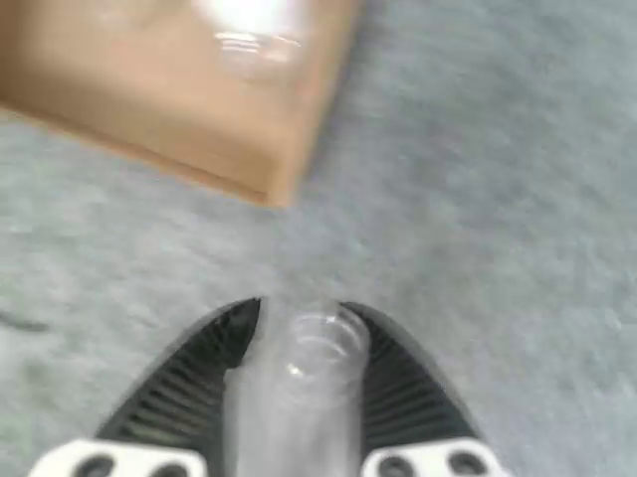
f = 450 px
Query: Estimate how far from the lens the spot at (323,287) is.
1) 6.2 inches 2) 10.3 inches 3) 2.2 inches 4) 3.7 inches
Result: 2) 10.3 inches
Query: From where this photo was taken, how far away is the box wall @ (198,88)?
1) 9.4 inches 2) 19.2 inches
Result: 1) 9.4 inches
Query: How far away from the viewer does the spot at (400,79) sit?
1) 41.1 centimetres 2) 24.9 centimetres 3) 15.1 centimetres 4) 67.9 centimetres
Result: 2) 24.9 centimetres
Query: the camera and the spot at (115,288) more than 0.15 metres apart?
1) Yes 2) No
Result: 1) Yes
